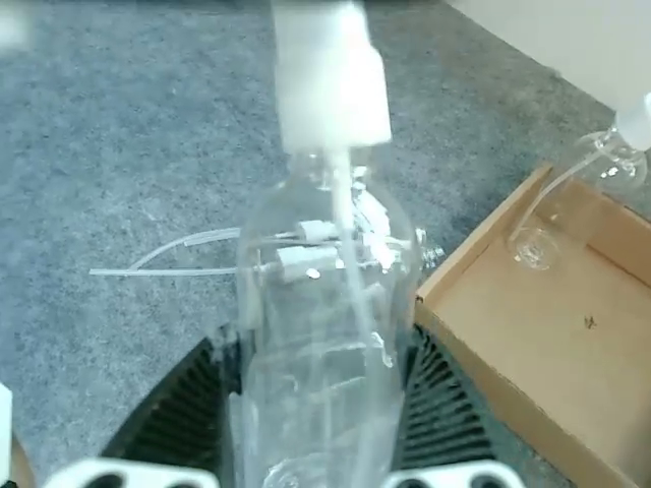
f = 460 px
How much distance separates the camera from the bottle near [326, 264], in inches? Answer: 4.4 inches
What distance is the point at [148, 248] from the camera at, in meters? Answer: 0.278 meters
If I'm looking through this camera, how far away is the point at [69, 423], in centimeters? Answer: 21.7 centimeters
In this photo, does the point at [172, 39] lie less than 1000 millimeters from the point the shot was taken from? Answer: yes
